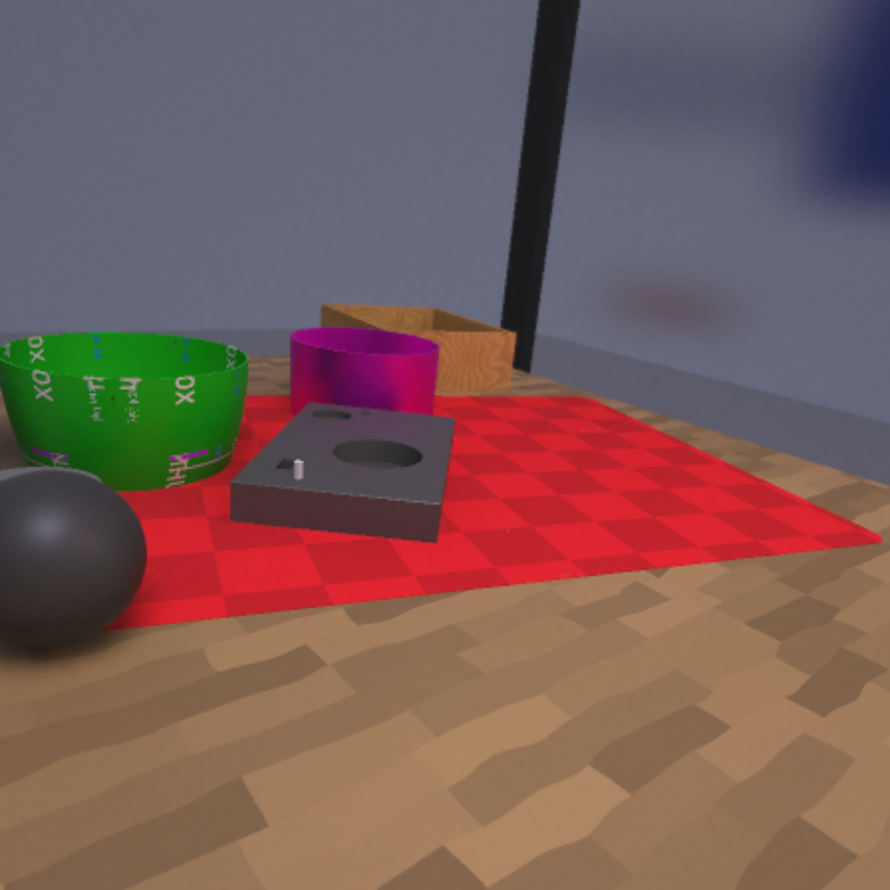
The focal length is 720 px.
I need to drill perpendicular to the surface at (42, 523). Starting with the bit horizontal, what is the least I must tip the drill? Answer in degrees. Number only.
47

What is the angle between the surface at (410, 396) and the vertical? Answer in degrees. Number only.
1

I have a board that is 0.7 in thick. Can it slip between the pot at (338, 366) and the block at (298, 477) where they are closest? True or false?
false

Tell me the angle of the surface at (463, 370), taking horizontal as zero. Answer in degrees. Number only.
90

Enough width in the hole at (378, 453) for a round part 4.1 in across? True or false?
false

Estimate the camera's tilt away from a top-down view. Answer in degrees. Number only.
73

